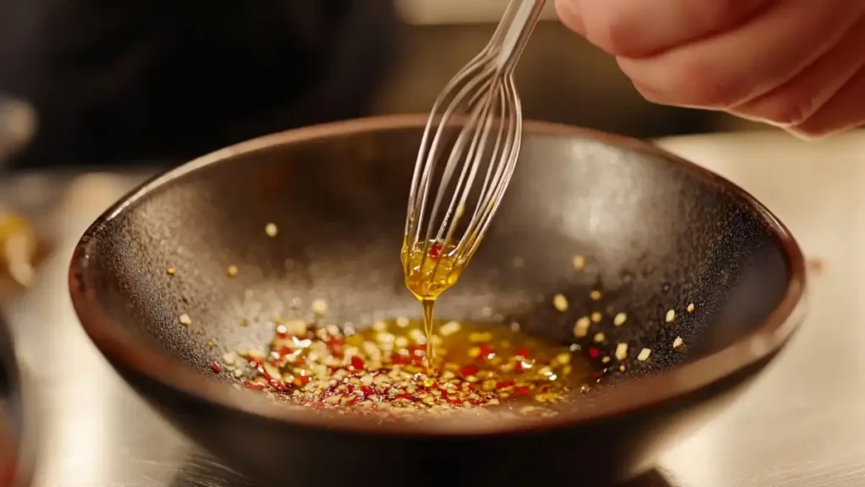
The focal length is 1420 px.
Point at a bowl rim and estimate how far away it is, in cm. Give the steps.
Position in the image: (291, 416)
Edge pixels: (73, 302), (800, 317)
Size in pixels = sqrt((800 - 73)^2 + (317 - 302)^2) = 727 px
Real size: about 15.6 cm
Distance from the camera = focal length * real size / size in pixels = 1420 * 15.6 / 727 = 30.5 cm
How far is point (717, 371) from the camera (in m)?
0.301
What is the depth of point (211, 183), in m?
0.404
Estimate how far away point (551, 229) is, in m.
0.431
